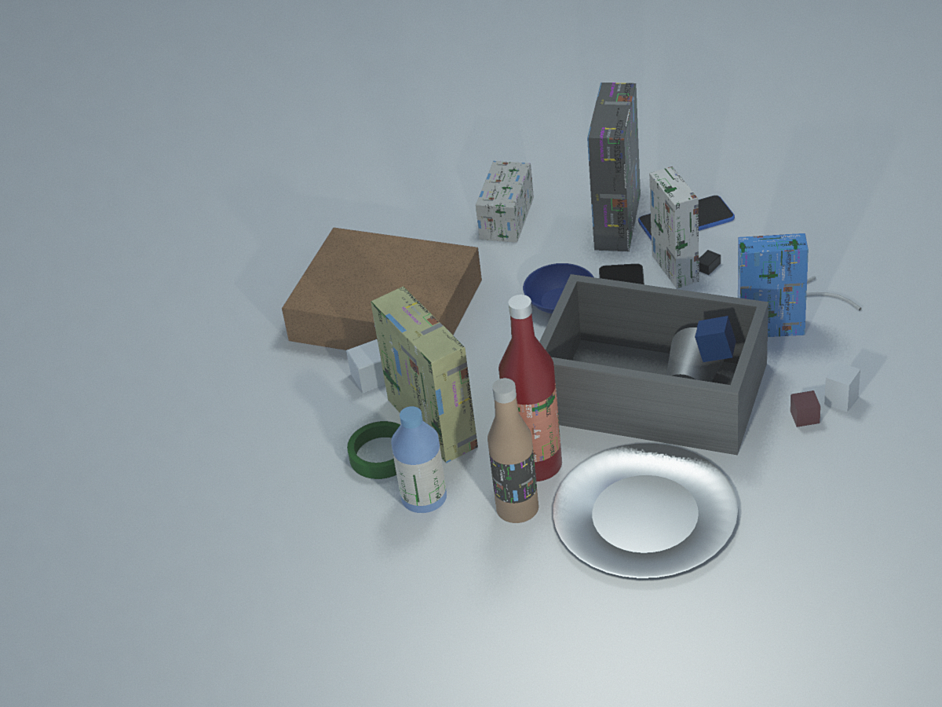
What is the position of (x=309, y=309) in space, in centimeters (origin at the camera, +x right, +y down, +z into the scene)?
(-25.0, -6.9, 268.0)

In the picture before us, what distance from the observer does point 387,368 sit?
8.352 feet

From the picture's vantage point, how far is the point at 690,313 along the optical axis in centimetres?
255.6

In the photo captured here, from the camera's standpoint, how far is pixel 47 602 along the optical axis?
2.368 meters

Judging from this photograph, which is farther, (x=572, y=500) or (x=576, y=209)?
(x=576, y=209)

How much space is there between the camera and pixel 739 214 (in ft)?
9.408

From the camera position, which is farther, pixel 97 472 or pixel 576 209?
pixel 576 209

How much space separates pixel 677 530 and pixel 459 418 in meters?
0.350

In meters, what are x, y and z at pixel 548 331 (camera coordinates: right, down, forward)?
(0.112, -0.031, 2.508)

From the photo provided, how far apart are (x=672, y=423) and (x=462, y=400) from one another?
11.79 inches

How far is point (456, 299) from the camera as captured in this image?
2.695 m

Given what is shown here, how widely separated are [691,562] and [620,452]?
9.06 inches

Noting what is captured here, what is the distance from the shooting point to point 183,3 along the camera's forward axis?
3.583 metres

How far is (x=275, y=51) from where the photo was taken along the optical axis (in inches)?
133.98

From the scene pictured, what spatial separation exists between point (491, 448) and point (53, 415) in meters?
0.752

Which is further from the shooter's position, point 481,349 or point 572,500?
point 481,349

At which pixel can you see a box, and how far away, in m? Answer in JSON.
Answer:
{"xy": [614, 166], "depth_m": 2.713}

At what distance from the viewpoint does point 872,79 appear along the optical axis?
10.263 feet
